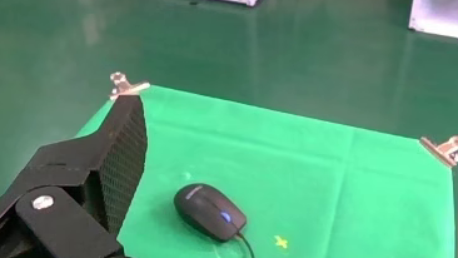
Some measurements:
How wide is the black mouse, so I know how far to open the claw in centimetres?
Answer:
approximately 5.7 centimeters
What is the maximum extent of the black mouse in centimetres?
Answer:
approximately 9.7 centimeters
